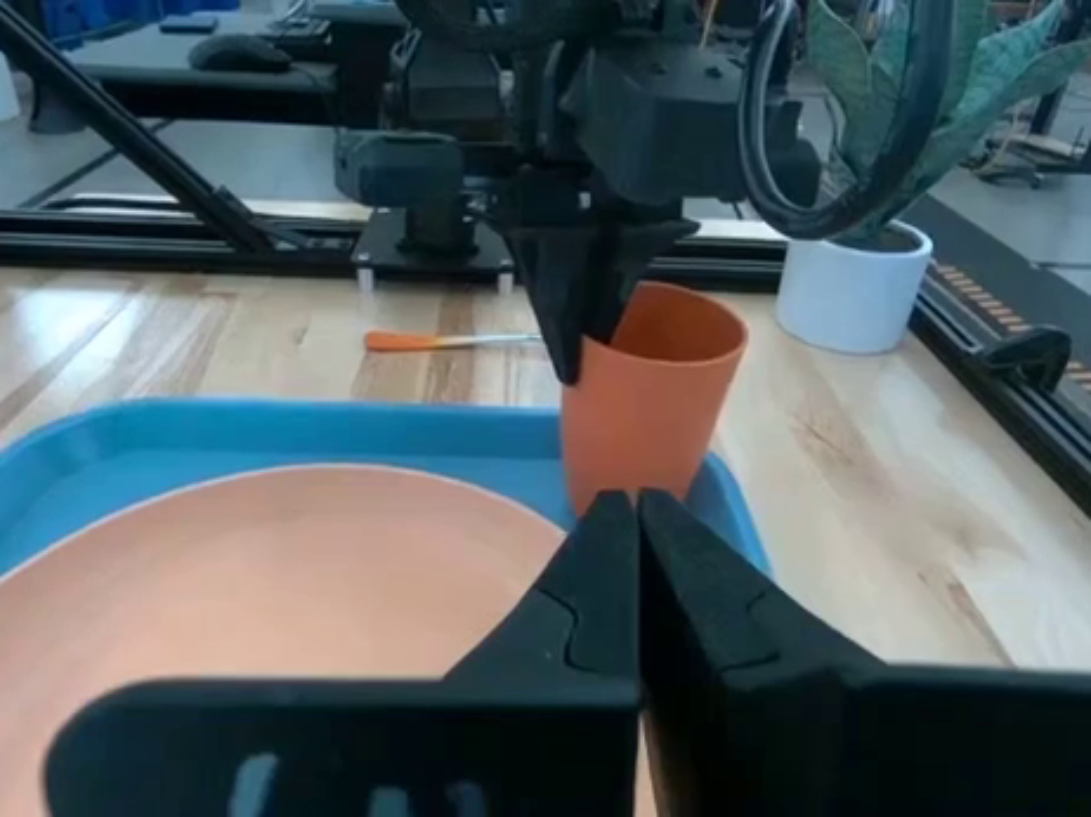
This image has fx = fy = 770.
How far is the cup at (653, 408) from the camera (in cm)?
34.2
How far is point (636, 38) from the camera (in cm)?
25.6
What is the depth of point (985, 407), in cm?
48.5
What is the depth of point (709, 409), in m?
0.329
